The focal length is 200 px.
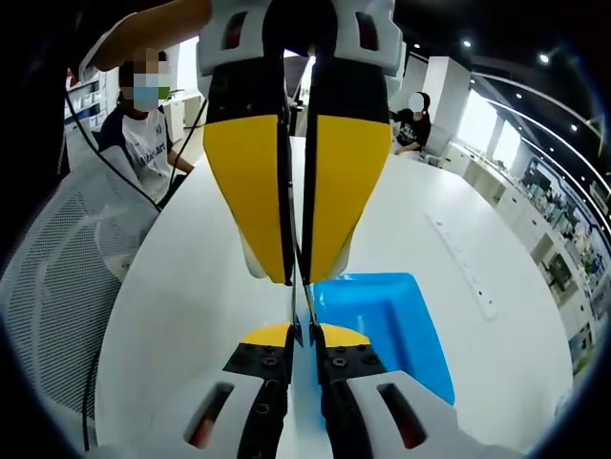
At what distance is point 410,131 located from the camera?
180.3cm

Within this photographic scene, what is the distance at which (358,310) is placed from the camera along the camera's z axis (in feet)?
0.743

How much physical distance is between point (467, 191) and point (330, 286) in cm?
86.8

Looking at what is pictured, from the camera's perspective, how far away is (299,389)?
0.500 ft

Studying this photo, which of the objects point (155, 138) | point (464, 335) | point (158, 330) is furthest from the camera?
point (155, 138)

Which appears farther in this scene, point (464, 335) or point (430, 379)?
point (464, 335)

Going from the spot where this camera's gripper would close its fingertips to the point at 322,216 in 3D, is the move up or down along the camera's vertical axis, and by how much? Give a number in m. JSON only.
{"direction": "up", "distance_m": 0.066}

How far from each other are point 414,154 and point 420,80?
2676 mm

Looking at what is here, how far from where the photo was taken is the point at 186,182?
38.6 centimetres

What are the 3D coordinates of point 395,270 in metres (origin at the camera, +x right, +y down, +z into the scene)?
(0.136, 0.055, 0.288)

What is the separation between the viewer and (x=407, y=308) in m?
0.207

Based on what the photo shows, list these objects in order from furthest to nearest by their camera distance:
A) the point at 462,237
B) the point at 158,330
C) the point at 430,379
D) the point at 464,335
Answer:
the point at 462,237 > the point at 464,335 > the point at 158,330 > the point at 430,379

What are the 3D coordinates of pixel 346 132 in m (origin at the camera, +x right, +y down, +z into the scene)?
(0.010, -0.026, 0.046)

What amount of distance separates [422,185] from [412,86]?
399.7 centimetres

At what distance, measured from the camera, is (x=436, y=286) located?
271mm

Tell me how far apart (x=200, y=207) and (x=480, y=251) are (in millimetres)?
628

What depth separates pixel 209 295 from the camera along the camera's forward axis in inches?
8.36

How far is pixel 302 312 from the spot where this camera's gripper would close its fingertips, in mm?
97

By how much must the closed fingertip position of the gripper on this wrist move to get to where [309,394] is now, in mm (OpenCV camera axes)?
(-2, 92, 24)

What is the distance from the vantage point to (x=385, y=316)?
0.733ft

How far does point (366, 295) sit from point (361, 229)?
0.483 ft

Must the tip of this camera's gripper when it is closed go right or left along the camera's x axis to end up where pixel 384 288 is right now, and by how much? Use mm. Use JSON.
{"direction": "right", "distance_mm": 87}

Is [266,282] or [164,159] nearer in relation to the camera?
[266,282]

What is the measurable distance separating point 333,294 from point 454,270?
0.266 m

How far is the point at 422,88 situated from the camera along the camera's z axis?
281.3cm

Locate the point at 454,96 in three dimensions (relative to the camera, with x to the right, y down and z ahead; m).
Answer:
(2.870, -2.688, 2.420)

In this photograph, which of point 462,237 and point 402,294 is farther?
point 462,237
